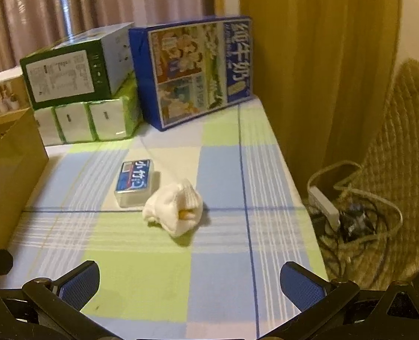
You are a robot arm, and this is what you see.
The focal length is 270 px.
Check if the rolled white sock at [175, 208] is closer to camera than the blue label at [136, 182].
Yes
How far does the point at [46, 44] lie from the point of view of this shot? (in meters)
Roughly 1.344 m
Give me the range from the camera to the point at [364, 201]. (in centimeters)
Roughly 79.8 cm
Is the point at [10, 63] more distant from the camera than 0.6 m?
Yes
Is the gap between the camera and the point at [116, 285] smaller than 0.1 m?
No
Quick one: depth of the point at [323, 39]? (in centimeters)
Roughly 66.9 cm
